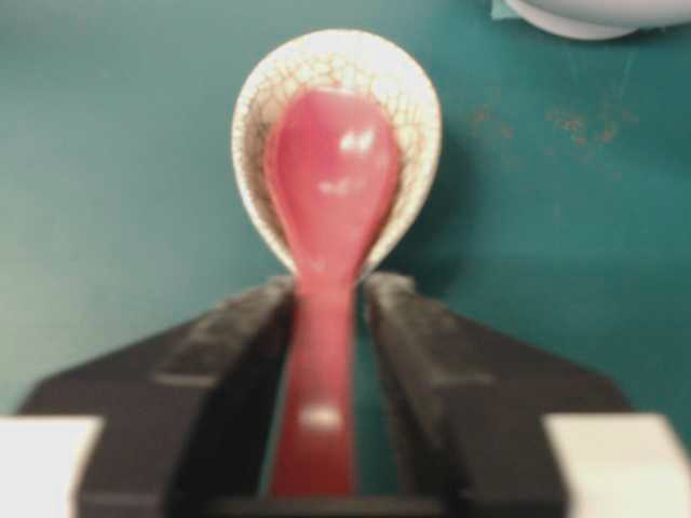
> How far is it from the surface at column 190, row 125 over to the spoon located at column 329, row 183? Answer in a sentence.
Taking depth into account, the surface at column 190, row 125 and the spoon located at column 329, row 183 are 7.2 centimeters apart.
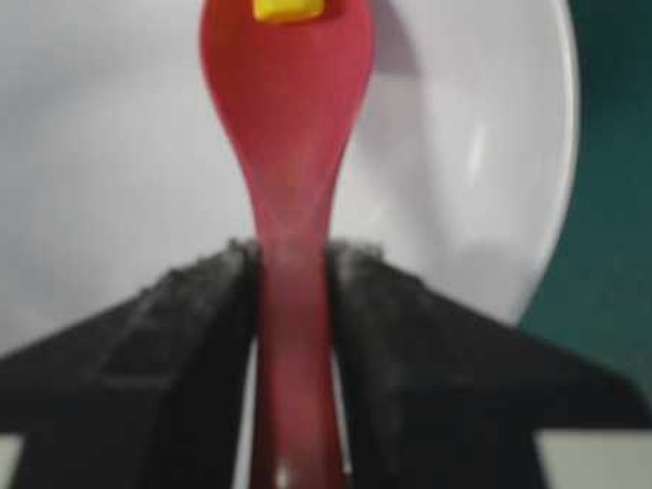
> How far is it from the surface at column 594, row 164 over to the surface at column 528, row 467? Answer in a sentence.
Taking depth into account, the surface at column 594, row 164 and the surface at column 528, row 467 are 16.3 centimeters apart.
